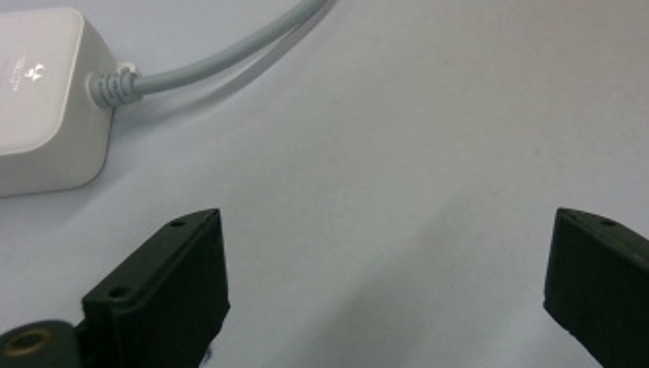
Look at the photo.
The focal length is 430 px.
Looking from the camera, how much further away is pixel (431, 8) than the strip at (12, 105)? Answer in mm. ~47 millimeters
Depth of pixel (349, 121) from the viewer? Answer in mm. ~183 millimeters
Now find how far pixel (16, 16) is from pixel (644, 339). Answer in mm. ~234 millimeters
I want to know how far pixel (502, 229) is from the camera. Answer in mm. ~154 millimeters
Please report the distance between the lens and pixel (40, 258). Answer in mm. ~166 millimeters
